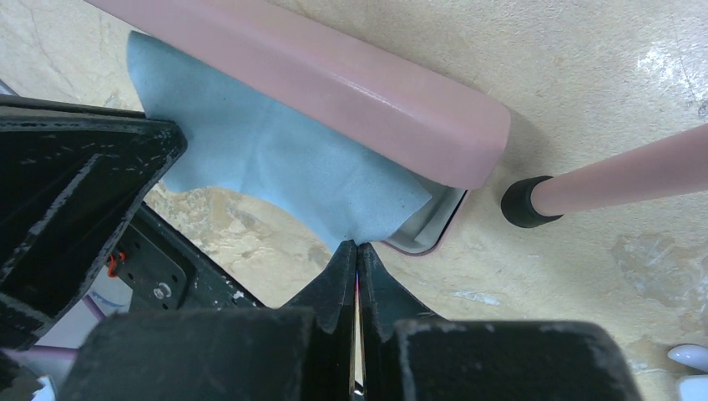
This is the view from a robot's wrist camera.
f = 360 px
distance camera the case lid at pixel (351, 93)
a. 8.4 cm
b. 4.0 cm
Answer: a
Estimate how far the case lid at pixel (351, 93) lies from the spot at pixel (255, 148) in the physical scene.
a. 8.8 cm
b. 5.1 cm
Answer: a
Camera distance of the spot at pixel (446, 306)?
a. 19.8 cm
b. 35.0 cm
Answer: a
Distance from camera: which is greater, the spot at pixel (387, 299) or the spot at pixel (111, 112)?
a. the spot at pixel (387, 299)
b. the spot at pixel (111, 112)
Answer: b
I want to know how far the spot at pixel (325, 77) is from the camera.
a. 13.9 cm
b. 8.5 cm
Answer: b
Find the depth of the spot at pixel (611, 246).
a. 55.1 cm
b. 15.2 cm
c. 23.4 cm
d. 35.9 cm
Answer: b
